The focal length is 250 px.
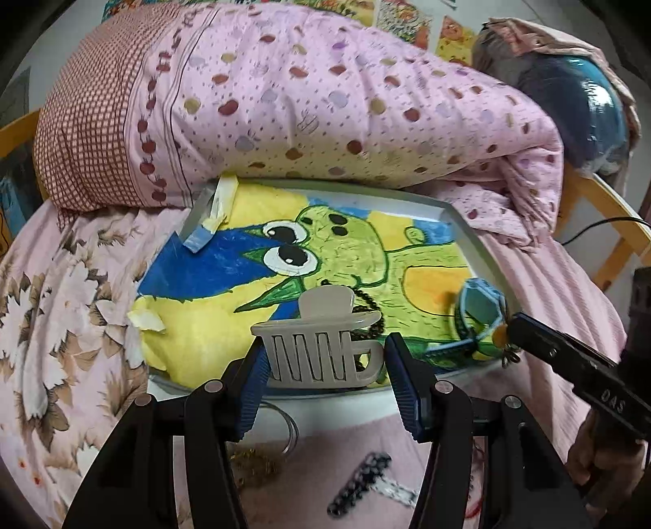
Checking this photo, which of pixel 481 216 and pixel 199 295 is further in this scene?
pixel 481 216

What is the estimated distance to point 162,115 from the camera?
0.173 metres

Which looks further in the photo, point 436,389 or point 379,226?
point 379,226

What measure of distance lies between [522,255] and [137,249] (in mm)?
555

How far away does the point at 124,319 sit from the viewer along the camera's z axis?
0.154 m

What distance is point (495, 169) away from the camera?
342mm

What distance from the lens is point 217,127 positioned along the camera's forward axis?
0.645ft

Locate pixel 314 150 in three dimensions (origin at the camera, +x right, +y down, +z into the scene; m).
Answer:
(-0.013, -0.131, 0.241)

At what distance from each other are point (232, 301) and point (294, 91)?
206mm

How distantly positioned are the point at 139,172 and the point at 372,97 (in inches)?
10.44

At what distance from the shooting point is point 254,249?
0.822 feet

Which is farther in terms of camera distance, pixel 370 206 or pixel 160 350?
pixel 370 206

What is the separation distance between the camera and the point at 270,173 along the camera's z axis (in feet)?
0.896

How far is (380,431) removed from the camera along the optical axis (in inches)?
5.89

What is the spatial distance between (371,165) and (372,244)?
0.094 metres

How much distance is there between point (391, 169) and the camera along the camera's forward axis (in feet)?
0.914

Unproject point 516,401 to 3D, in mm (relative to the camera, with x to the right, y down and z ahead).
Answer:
(64, 43, 58)
